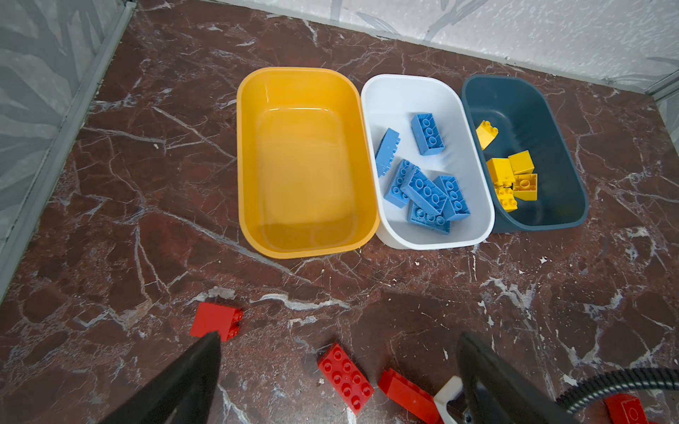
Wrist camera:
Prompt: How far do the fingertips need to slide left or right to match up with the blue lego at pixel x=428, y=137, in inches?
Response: 6.0 in right

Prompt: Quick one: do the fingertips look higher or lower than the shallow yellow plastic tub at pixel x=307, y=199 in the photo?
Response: lower

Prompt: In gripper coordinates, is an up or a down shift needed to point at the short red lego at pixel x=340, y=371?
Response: down

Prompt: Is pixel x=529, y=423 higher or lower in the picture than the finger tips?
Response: lower

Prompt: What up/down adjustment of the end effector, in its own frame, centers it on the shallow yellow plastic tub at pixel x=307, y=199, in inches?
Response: 2.0 in down

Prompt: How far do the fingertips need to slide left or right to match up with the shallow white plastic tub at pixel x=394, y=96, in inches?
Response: 3.8 in right

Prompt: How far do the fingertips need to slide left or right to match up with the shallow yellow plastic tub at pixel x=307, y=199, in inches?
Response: 1.6 in left

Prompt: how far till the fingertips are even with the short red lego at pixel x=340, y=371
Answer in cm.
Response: 10.5 cm

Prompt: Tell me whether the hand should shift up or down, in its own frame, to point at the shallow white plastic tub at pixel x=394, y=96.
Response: up

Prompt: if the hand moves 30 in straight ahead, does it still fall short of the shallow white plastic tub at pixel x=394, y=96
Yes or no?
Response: no

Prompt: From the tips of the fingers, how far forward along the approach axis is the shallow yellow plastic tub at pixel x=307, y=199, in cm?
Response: 25.2 cm

